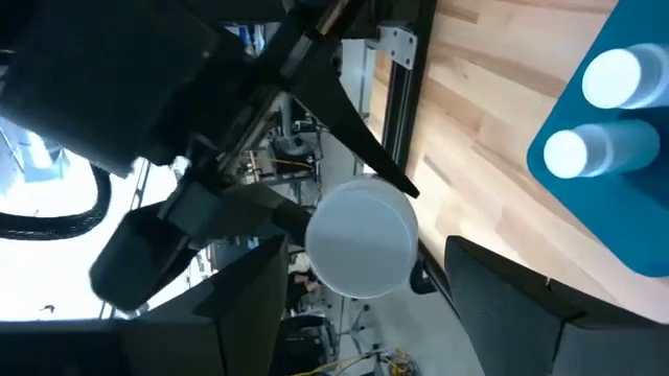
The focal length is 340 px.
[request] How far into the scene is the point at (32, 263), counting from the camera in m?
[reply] 3.03 m
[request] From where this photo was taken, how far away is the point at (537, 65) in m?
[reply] 0.34 m
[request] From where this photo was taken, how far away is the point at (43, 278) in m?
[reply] 3.06 m
